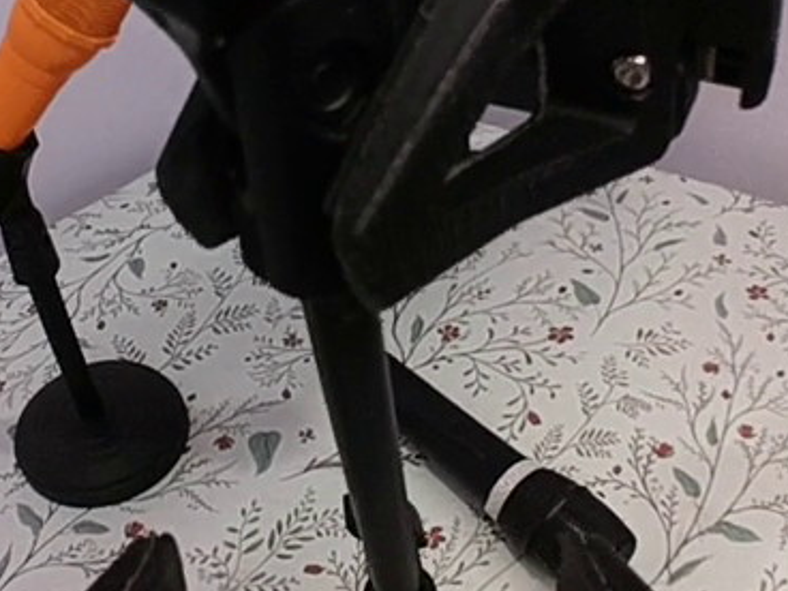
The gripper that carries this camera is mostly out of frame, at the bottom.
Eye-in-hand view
What move do the gripper fingers need, in their own frame, to reach the orange microphone at column 69, row 16 in m? Leave out the unit. Count left and down and forward as positive.
[0.118, -0.040, 0.208]
Would the gripper have to move left or right to meet the black microphone at column 536, row 504?
right
How far forward along the gripper's axis does the black microphone at column 536, row 504 sit relative to the gripper's fingertips in m? Leave out the unit.
0.163
